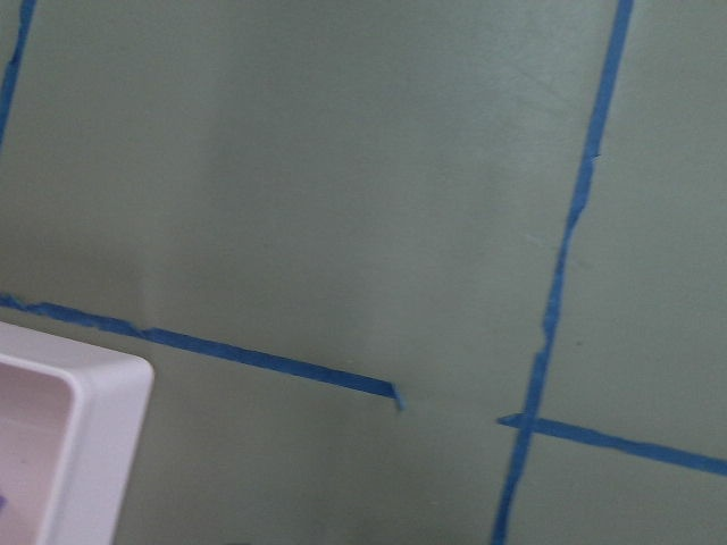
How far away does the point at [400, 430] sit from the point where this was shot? About 13.7 inches
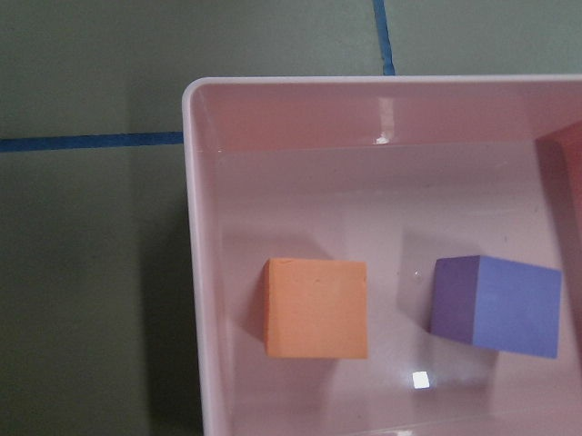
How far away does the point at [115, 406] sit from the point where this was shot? About 11.7 inches
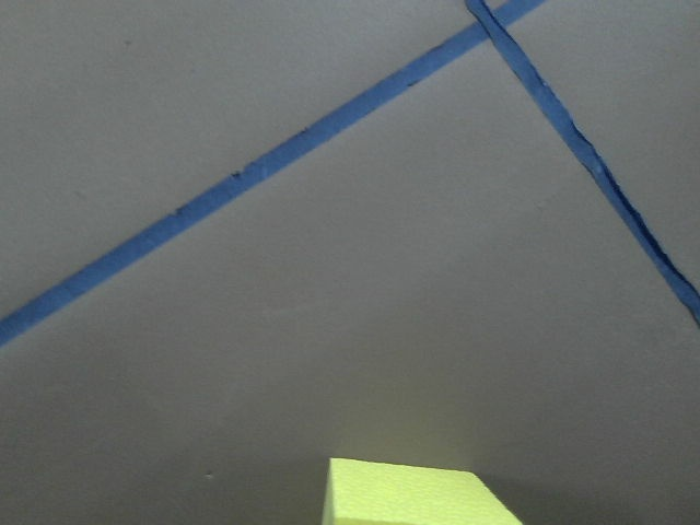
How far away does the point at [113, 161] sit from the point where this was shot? About 8.6 inches
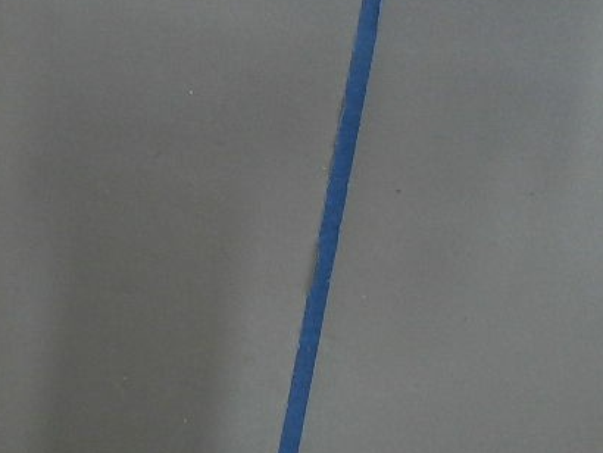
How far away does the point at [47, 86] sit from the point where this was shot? About 13.4 inches
